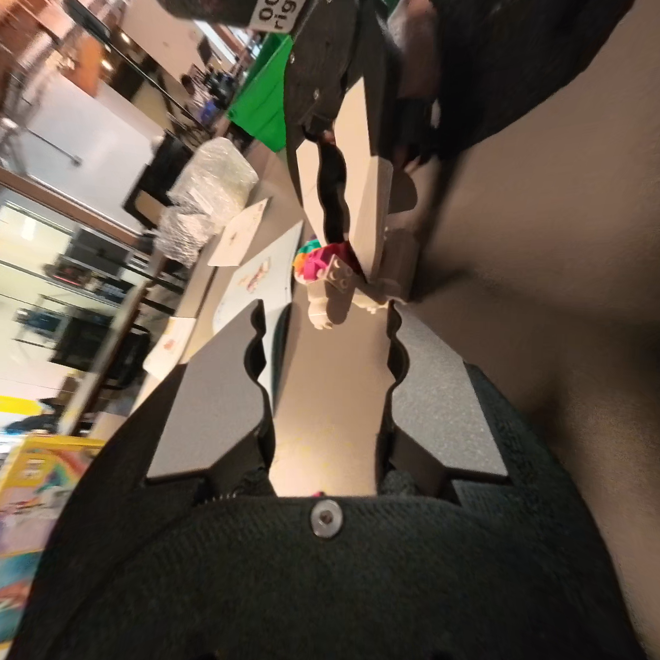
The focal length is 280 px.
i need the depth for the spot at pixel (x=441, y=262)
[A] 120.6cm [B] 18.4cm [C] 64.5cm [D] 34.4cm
B

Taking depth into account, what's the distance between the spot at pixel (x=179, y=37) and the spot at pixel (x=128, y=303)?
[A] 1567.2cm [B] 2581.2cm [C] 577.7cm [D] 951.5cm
C

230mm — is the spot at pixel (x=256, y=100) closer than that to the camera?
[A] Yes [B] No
B

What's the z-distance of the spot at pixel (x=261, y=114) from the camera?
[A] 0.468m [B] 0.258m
A

